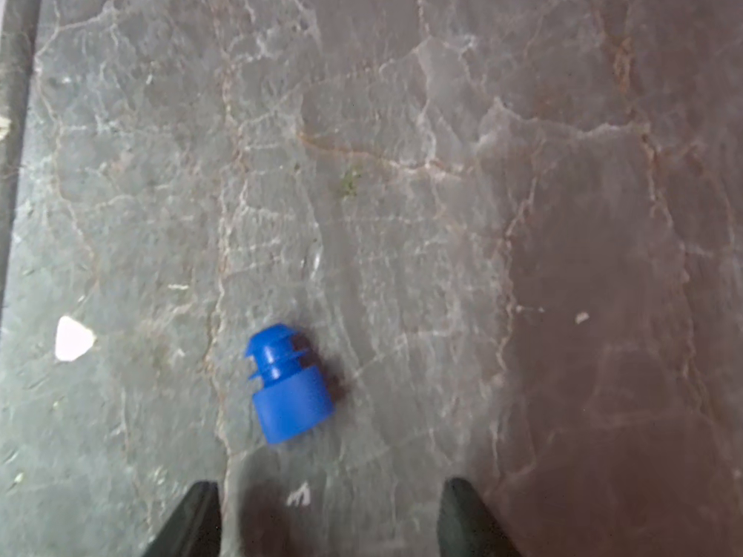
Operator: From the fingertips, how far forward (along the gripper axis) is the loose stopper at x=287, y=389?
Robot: Ignoring sideways offset, the loose stopper at x=287, y=389 is ahead of the fingertips along the tool axis by 17 millimeters.
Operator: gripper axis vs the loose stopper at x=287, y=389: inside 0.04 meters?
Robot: Yes
